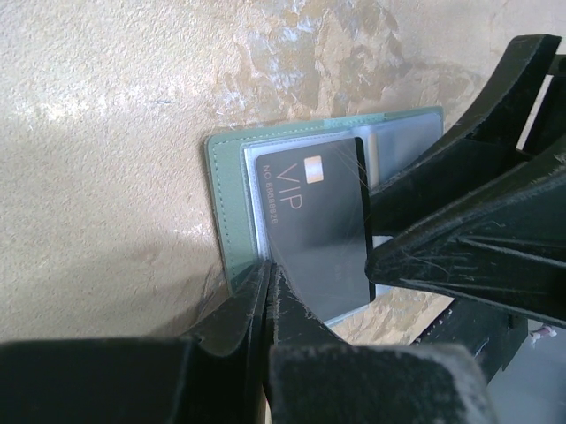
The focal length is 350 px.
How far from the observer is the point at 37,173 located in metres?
0.10

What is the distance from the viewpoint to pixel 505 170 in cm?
16.4

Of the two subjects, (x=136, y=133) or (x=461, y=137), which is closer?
(x=136, y=133)

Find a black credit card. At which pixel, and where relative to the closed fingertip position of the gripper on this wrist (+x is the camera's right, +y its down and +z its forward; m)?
(318,222), offset (0.022, -0.021, 0.007)

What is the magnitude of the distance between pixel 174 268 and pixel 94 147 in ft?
0.17

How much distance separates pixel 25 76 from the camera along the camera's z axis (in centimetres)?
9.6

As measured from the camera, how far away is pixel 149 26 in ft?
0.37

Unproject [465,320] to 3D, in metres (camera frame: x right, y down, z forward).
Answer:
(0.147, 0.088, 0.284)

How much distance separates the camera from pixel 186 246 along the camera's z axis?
0.13m

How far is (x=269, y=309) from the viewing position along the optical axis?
0.313 ft

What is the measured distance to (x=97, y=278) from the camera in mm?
114

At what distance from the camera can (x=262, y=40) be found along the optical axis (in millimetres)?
139

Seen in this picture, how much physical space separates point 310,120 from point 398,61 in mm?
75

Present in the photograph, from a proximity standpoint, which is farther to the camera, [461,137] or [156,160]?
[461,137]

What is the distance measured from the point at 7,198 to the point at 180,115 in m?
0.06

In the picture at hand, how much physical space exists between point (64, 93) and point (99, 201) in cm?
3.4

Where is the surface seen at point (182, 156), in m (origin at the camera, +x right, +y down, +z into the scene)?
(-0.039, -0.021, 0.126)

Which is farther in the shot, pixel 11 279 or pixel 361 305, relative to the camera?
pixel 361 305
